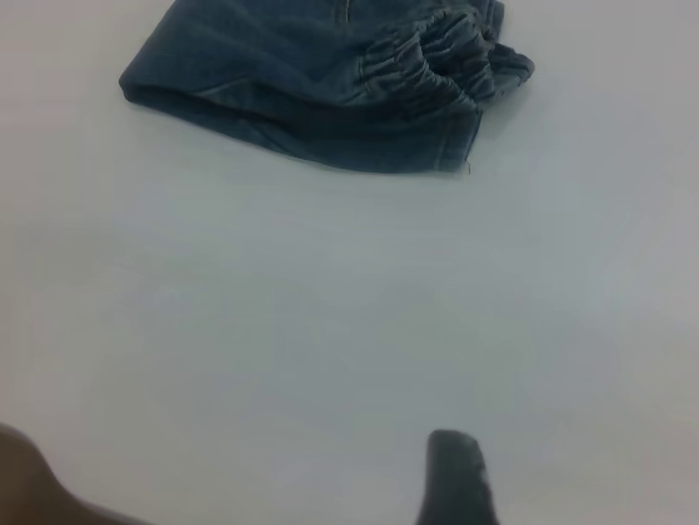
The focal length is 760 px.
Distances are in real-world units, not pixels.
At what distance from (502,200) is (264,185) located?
0.537 ft

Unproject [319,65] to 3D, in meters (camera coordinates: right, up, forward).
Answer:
(-0.020, 0.131, 0.512)

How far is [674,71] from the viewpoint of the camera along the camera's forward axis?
1.938 feet

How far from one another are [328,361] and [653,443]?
189 millimetres

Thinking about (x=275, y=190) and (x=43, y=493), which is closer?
(x=43, y=493)

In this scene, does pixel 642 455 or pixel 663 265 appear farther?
pixel 663 265

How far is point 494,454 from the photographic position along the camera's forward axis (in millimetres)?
422

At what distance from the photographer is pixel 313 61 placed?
1.689 ft

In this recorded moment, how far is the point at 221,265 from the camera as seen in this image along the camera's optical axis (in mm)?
490

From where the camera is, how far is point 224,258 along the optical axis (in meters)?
0.493

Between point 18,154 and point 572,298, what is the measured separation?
0.392 m

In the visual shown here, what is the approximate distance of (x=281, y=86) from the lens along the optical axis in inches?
20.17

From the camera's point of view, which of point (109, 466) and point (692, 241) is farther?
point (692, 241)

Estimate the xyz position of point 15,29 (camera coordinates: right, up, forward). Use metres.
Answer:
(-0.269, 0.188, 0.622)

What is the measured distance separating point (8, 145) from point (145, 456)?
26.4cm

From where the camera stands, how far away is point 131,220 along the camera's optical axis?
0.511 m

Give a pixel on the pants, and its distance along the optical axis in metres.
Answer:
(293, 60), 0.520 metres

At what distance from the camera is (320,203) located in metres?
0.519
